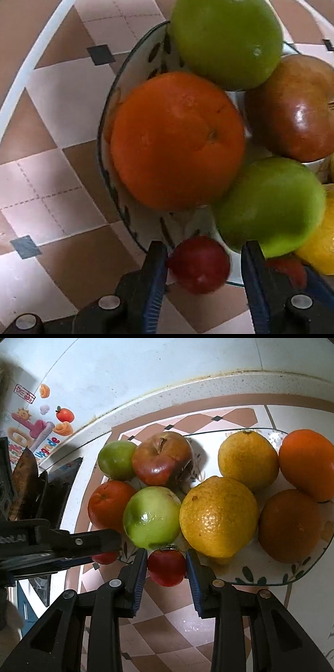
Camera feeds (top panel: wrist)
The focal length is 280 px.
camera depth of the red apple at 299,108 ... 13.3 centimeters
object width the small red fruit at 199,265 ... 2.7 centimeters
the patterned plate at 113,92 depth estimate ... 12.6 centimeters
